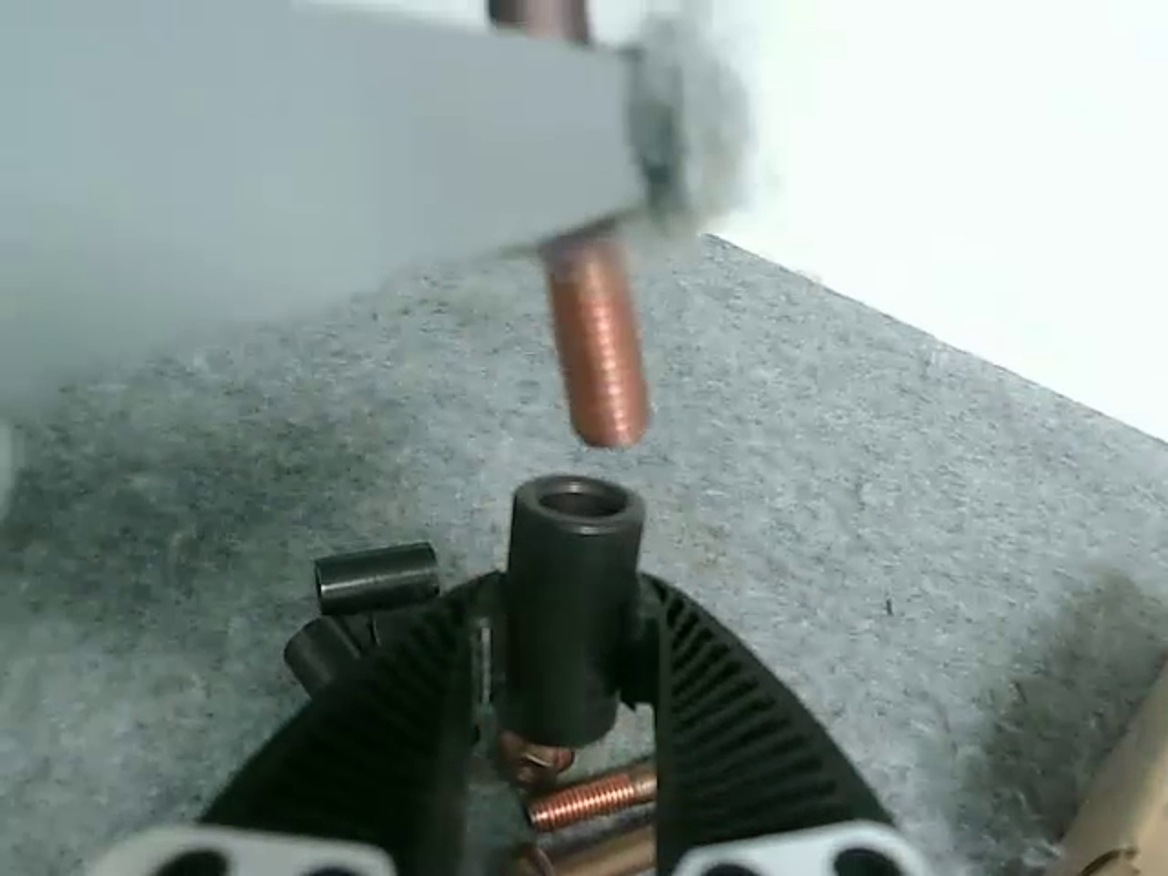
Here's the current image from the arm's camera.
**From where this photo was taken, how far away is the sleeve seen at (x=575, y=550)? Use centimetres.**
11.3

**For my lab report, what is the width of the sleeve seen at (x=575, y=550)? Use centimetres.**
1.9

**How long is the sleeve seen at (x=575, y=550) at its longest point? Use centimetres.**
4.1

